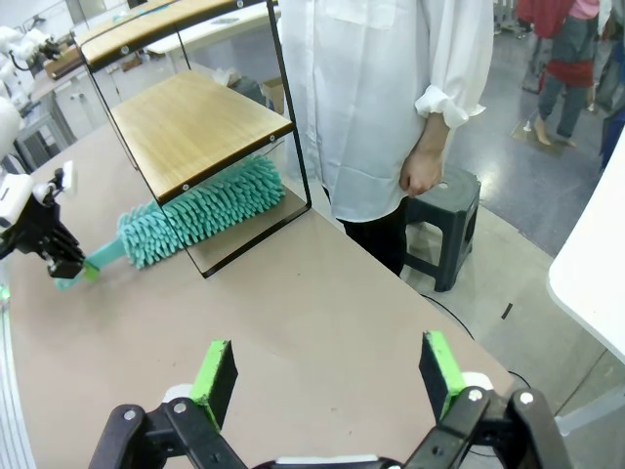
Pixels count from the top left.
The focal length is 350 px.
How far is the spot at (558, 59) located from the spot at (137, 76)?
A: 4.5 metres
B: 2.7 metres
A
How far is the spot at (482, 36) located from the spot at (450, 157)?
A: 2.9 metres
B: 0.4 metres
C: 1.5 metres
D: 0.8 metres
C
How far is the spot at (177, 146) located from the spot at (523, 97)?
A: 4.0 metres
B: 2.7 metres
B
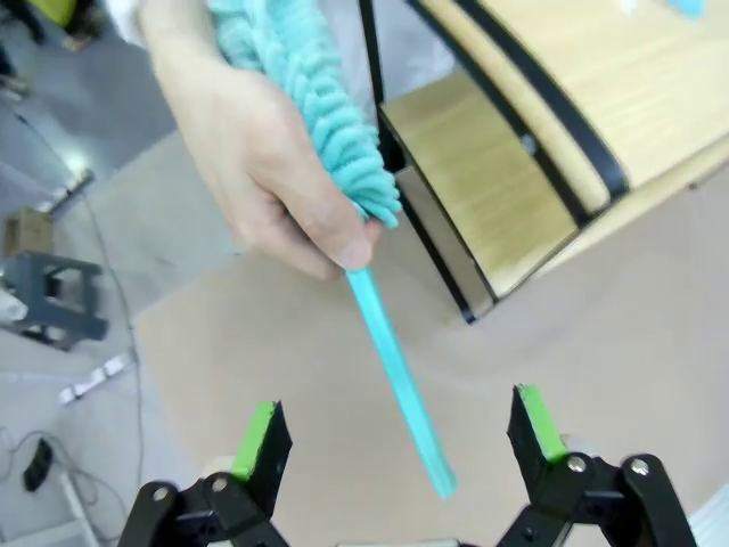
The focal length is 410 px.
How far is the spot at (177, 209) located from the spot at (484, 356)?
A: 1.5 metres
B: 3.2 metres
C: 13.6 metres
D: 6.6 metres
A
How far is the spot at (171, 423) located from the spot at (113, 357)?
A: 1.3 metres
B: 0.6 metres
A
How far is the spot at (570, 251) located from the spot at (125, 333)?
A: 1.7 metres
B: 3.4 metres
A
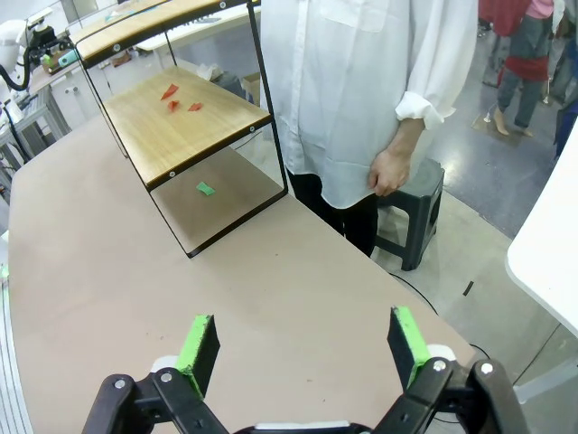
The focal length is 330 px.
How far is the spot at (218, 25) located from the spot at (259, 115)?
A: 3.0 metres
B: 1.5 metres
B
How far is the spot at (149, 314) located from the spot at (248, 409)?
A: 0.3 metres
B: 0.2 metres
B
How far is the spot at (116, 39) located from the spot at (316, 227)?
A: 0.7 metres
B: 0.4 metres
B
